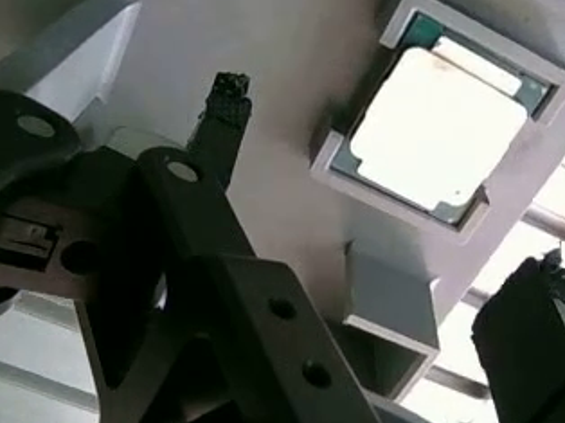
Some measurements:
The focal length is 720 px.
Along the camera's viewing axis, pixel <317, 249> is 25.5 centimetres out.
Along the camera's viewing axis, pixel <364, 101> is 22.7 centimetres out.
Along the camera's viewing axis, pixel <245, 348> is 7.9 centimetres out.
